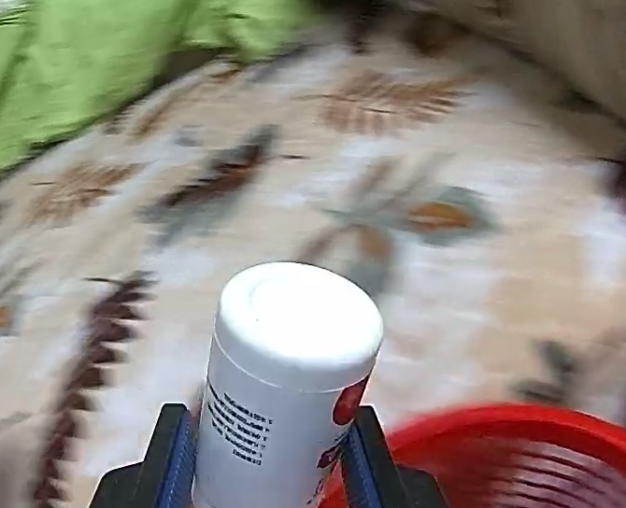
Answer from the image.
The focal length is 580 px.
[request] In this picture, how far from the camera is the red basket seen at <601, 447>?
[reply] Approximately 21.8 centimeters.
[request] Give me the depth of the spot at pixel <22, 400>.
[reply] The camera is 35.0 centimeters from the spot at pixel <22, 400>.
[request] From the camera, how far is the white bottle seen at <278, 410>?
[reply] The depth is 10.0 centimeters.
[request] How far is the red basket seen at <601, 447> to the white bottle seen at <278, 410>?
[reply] Looks like 18.6 centimeters.
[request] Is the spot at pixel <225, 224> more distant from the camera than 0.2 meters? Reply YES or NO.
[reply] YES.
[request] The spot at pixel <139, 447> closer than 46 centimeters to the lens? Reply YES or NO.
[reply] YES.
